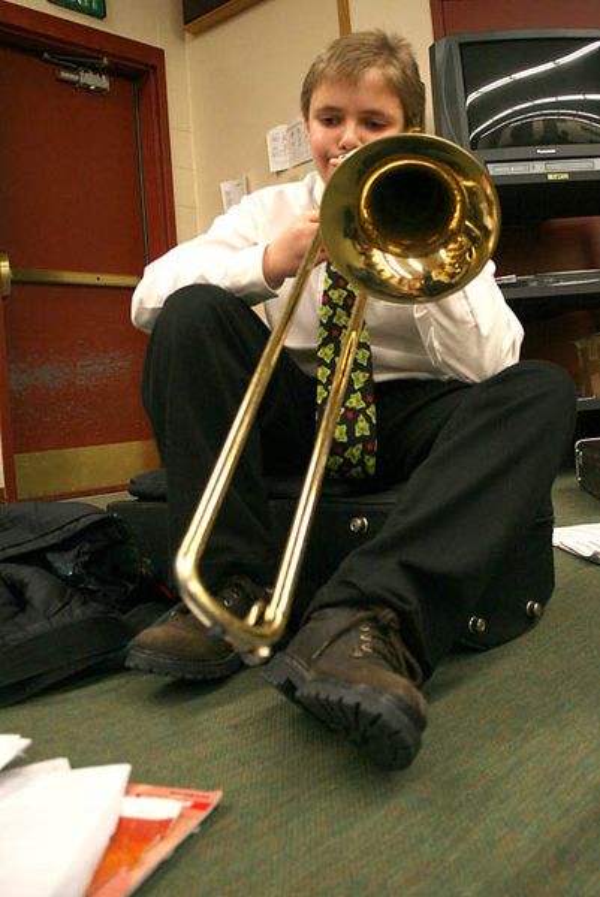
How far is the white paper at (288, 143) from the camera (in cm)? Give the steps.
Endpoints: (280, 124), (293, 168)
Real span ≈ 18.0 cm
Span in pixels = sqrt((293 - 280)^2 + (168 - 124)^2) = 46 px
Focal length ≈ 780 px
Depth = focal length * real span / span in pixels = 780 * 18.0 / 46 = 305.2 cm
